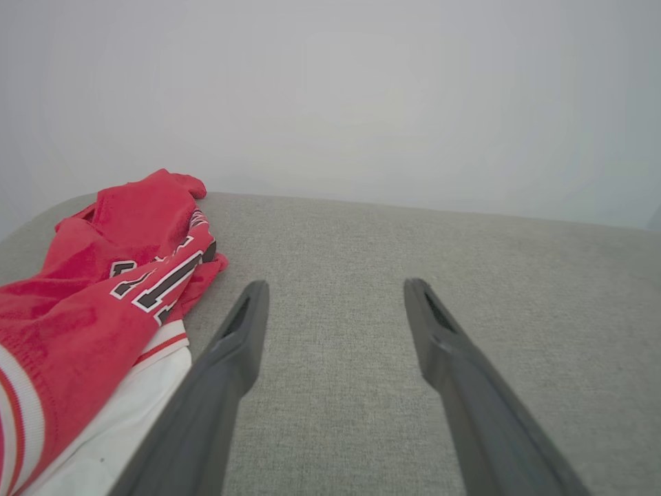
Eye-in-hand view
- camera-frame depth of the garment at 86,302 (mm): 209
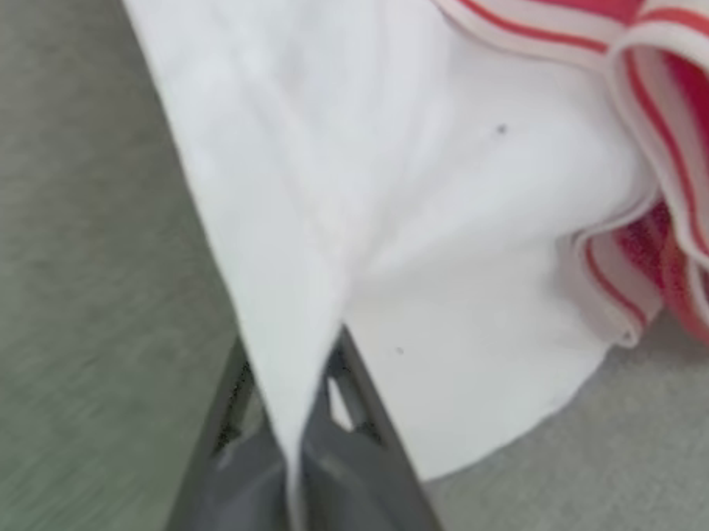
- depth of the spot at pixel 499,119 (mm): 159
